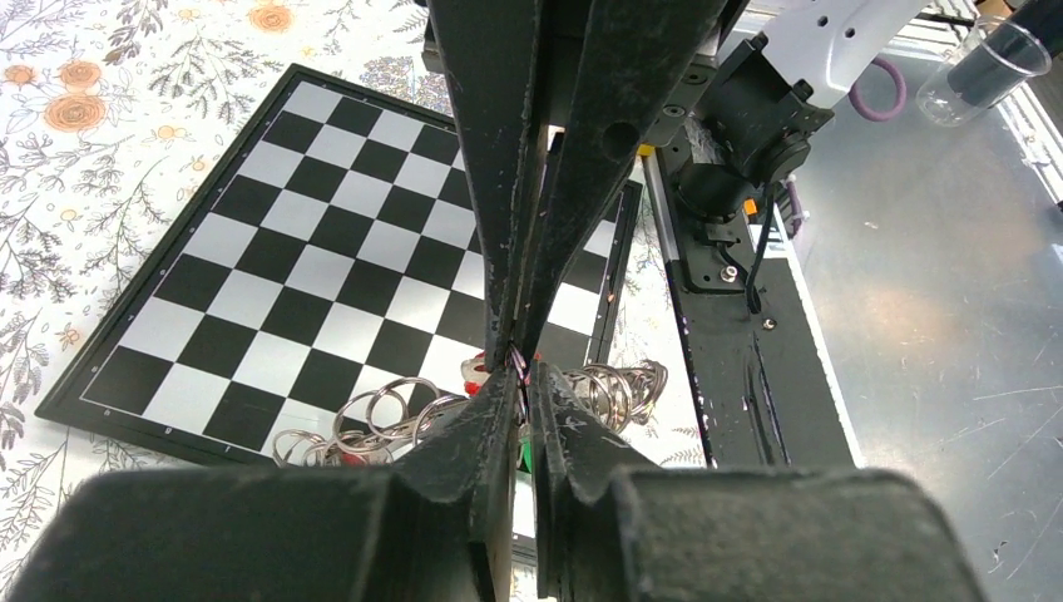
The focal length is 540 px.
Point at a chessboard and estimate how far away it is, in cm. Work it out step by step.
Location: (300, 300)
Endpoints: (178, 219), (395, 378)
Size in pixels = √((395 − 178)² + (378 − 219)²) = 269 px
Real size ≈ 19.1 cm
Depth = focal length × real size ÷ size in pixels = 540 × 19.1 ÷ 269 = 38.3 cm
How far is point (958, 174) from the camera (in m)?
0.60
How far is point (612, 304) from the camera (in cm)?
41.3
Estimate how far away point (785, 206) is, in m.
0.52
